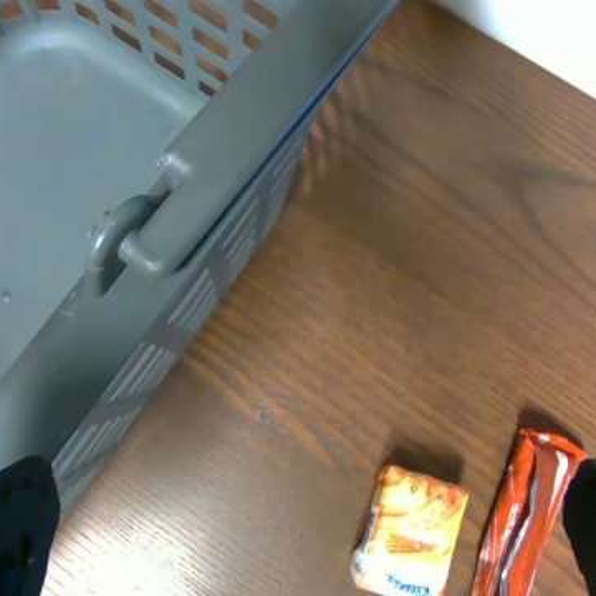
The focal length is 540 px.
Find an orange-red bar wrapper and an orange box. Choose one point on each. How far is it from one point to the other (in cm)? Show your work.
Orange-red bar wrapper: pixel (547, 457), depth ≈ 34.9 cm
Orange box: pixel (399, 565), depth ≈ 32.1 cm
Difference in the image plane ≈ 11.5 cm
Depth difference = 34.9 - 32.1 = 2.8 cm
Straight-line distance = √(difference in the image plane² + depth difference²) = √(11.5² + 2.8²) = 11.8 cm
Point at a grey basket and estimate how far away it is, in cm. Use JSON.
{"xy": [28, 199], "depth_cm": 37.6}
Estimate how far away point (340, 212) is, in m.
0.395
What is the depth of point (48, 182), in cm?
37.9
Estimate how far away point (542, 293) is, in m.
0.393
